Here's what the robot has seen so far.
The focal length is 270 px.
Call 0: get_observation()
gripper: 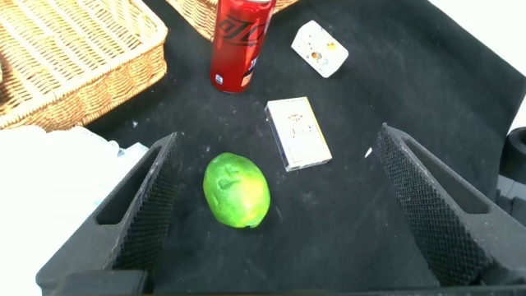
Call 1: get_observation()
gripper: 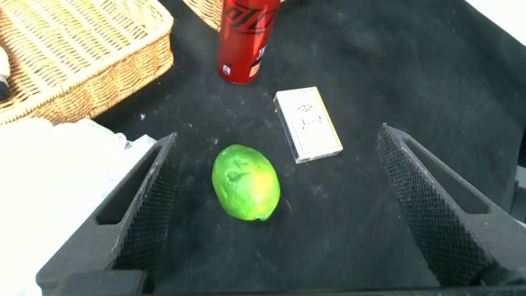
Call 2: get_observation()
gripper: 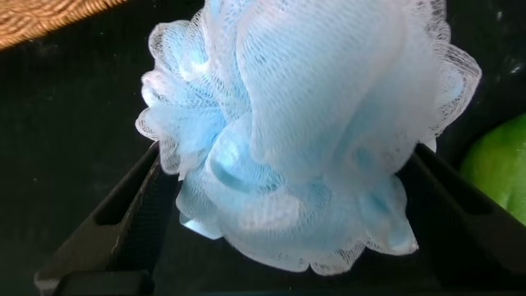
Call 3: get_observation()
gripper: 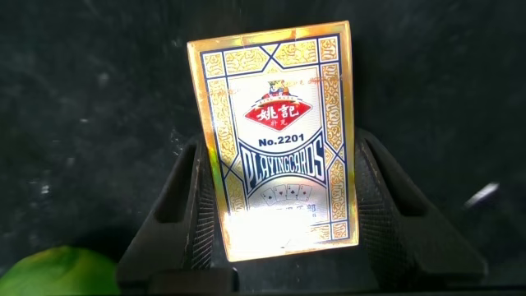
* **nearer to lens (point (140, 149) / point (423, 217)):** Point (423, 217)
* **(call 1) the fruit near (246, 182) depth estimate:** 248 millimetres
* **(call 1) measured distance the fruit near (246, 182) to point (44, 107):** 194 millimetres
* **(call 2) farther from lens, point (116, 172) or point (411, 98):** Point (116, 172)
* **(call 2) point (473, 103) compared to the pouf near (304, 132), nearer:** The pouf near (304, 132)
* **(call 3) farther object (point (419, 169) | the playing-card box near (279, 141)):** Point (419, 169)
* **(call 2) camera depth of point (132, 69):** 171 millimetres
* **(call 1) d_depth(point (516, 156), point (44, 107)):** 200 millimetres
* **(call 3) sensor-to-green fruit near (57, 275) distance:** 108 millimetres
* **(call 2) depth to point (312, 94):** 75 millimetres
